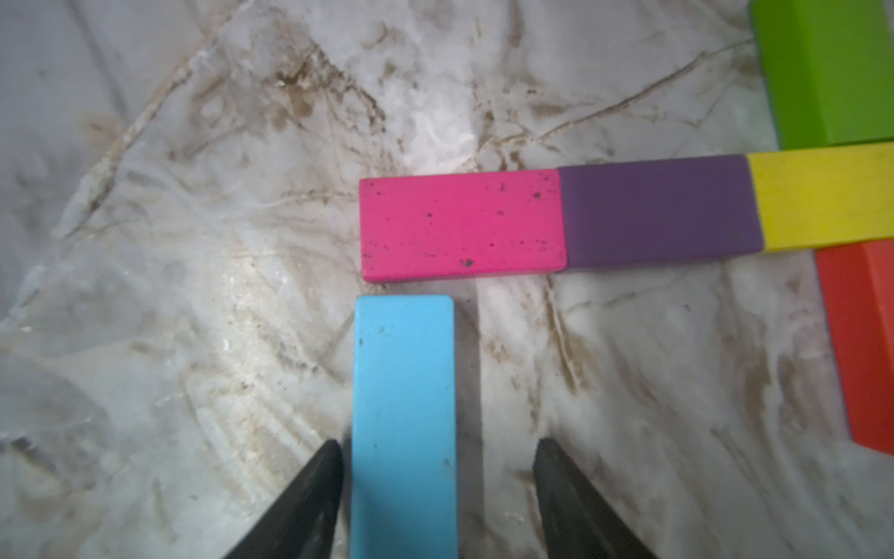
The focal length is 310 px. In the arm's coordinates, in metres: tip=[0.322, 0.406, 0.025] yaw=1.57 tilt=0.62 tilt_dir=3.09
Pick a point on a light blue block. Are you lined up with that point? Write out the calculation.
Light blue block: pixel (404, 388)
Spot straight below the gripper: (442, 456)
Gap right in the image: about -0.011 m
Gap up in the image: about 0.020 m
Image right, in the arm's axes = (cos(yaw), sin(yaw)) = (cos(1.57), sin(1.57)) = (0.001, 1.000)
Image up, in the arm's axes = (-sin(yaw), cos(yaw)) = (-1.000, 0.001)
Move = gap right * image right + gap up * image up = -0.011 * (0.001, 1.000) + 0.020 * (-1.000, 0.001) = (-0.020, -0.011) m
Goal = tip + move = (0.322, 0.406) + (-0.020, -0.011) = (0.302, 0.395) m
Distance to move = sqrt((-0.020)^2 + (-0.011)^2) = 0.023 m
Lined up (within 0.02 m)? 0.023 >= 0.02, so no
